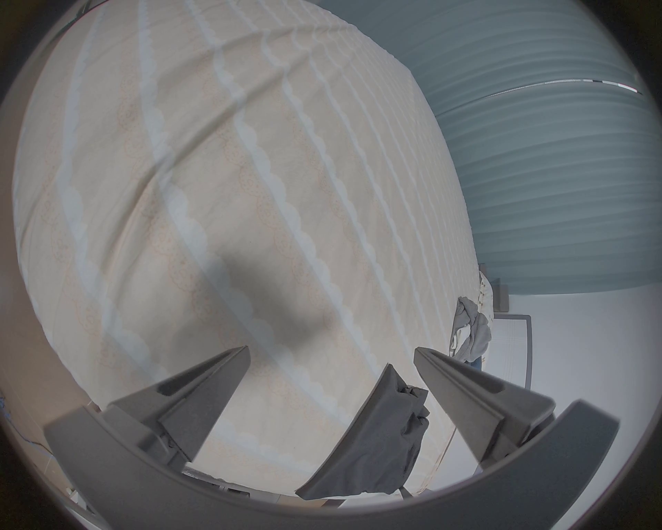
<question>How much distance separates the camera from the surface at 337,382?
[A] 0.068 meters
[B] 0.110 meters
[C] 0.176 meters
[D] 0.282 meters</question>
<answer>C</answer>
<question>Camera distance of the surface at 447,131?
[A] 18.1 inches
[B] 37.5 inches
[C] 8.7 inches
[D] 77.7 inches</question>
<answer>B</answer>
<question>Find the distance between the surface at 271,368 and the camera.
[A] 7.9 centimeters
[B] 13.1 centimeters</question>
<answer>B</answer>
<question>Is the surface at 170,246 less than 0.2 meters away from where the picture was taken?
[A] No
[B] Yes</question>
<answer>B</answer>
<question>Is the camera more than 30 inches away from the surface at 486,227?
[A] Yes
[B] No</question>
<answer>A</answer>
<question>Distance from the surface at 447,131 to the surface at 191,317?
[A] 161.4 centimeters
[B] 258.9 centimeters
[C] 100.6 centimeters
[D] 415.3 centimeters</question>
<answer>A</answer>
